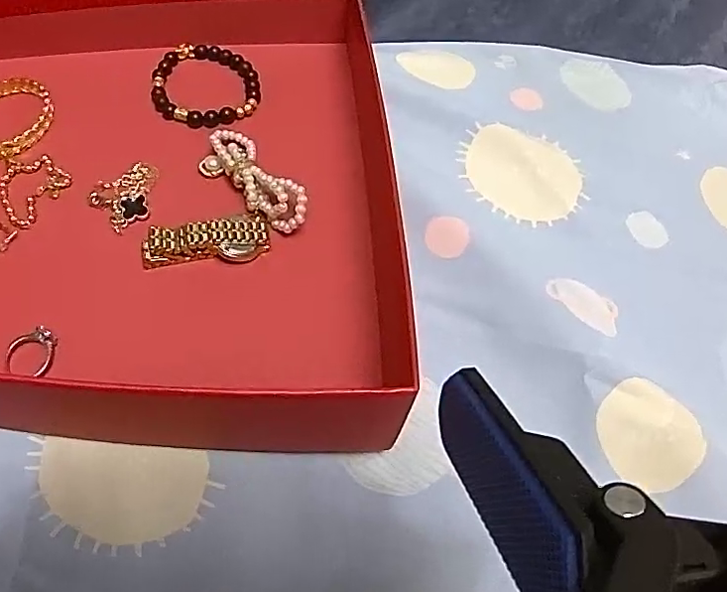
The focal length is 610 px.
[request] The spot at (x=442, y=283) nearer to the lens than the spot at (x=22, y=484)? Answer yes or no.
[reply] No.
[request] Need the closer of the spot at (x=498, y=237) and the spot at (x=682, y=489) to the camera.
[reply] The spot at (x=682, y=489).
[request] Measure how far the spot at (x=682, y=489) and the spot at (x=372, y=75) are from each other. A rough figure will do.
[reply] 8 inches.
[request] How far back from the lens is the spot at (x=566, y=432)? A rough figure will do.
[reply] 9 inches.
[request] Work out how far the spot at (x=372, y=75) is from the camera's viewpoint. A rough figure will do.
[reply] 10 inches.
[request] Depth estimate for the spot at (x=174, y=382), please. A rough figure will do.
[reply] 8 inches.
